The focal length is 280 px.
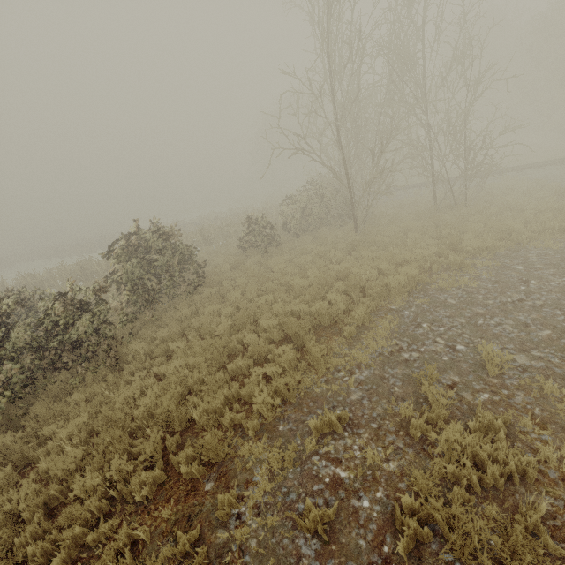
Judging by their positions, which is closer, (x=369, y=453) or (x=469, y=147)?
(x=369, y=453)

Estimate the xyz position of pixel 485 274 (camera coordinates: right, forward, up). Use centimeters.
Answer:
(618, 859, 25)

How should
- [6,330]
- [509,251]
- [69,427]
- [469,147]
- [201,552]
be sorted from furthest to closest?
[469,147]
[509,251]
[6,330]
[69,427]
[201,552]

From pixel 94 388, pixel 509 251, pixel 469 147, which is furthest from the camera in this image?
pixel 469 147

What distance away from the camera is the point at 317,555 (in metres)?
3.32

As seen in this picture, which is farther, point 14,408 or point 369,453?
point 14,408

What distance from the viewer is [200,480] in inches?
176

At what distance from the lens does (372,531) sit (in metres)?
3.42

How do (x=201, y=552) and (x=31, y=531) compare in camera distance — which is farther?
(x=31, y=531)

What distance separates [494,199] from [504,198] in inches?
22.6

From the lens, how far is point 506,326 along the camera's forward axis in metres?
6.26

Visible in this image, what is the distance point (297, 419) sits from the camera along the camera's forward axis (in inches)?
204

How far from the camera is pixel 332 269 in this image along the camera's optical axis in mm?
11227

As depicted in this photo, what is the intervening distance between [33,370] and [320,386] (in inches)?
308

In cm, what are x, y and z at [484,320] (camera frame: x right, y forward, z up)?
(471, 660, -90)

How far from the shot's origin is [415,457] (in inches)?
161

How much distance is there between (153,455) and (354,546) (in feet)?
11.7

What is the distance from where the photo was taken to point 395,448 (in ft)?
14.1

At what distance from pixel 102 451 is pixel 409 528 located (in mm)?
5112

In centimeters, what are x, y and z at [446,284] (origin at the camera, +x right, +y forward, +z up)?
(489, 843, -7)

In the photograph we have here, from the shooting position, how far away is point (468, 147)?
13617 mm

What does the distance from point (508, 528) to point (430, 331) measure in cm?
421
